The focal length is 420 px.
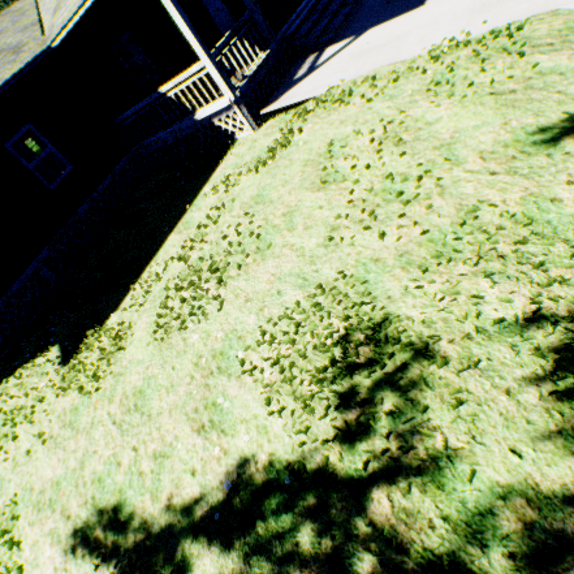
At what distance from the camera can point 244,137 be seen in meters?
11.2

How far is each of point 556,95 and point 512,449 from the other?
4394 mm

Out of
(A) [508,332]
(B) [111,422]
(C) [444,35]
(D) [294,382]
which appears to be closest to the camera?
(A) [508,332]

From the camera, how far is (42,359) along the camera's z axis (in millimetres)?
8559

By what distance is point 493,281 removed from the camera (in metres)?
4.12

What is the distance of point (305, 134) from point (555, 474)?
22.4 ft

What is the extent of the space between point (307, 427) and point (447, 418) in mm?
1231

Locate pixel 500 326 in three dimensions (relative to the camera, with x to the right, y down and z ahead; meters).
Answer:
(1.85, 0.35, 3.90)

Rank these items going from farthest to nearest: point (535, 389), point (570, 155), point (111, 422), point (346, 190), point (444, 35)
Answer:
point (444, 35)
point (346, 190)
point (111, 422)
point (570, 155)
point (535, 389)

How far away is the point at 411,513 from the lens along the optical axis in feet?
10.5

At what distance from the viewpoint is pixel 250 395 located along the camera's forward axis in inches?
183

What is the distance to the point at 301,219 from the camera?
20.9ft

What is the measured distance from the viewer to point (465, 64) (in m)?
6.79

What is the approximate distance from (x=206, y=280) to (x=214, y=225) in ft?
5.70

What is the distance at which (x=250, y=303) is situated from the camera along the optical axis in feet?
18.6

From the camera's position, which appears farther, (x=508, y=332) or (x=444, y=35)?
(x=444, y=35)

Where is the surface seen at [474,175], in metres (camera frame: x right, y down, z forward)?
(2.13, -1.28, 5.15)

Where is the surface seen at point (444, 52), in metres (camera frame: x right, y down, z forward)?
(2.63, -3.98, 7.59)

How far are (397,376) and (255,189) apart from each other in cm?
500

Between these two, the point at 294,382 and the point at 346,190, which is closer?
the point at 294,382

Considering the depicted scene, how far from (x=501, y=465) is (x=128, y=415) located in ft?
14.3

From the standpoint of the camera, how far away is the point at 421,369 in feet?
12.8
